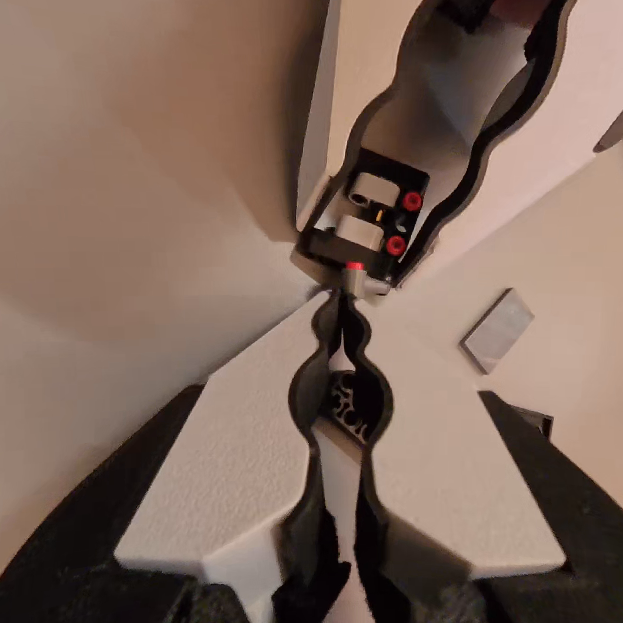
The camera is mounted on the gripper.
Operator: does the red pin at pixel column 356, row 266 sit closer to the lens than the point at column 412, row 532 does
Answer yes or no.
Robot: no
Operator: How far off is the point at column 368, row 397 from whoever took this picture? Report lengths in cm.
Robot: 10.3 centimeters
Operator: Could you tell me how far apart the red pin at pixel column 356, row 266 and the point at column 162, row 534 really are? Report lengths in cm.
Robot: 9.8 centimeters
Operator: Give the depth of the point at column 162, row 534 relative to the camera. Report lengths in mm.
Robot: 66 millimeters
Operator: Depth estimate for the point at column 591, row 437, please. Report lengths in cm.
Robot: 18.3 centimeters
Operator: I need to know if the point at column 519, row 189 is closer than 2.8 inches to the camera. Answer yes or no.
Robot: no
